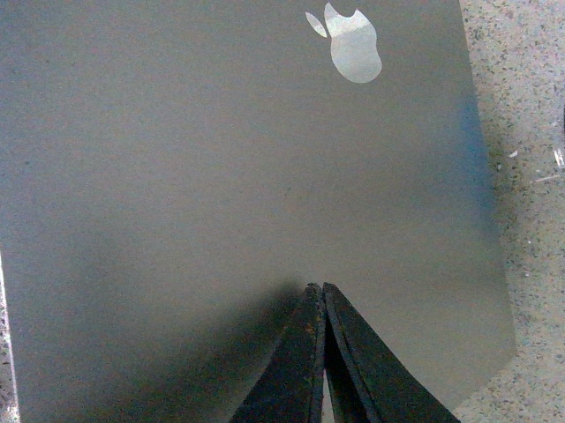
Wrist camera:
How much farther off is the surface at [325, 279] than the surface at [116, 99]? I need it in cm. 2.9 centimeters.
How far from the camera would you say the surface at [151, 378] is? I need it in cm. 7.9 centimeters.
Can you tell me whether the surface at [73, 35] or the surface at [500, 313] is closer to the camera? The surface at [73, 35].
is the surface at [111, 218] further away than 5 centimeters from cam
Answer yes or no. Yes.
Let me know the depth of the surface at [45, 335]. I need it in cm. 6.8 centimeters.
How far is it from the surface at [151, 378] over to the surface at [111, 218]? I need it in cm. 3.7 centimeters.
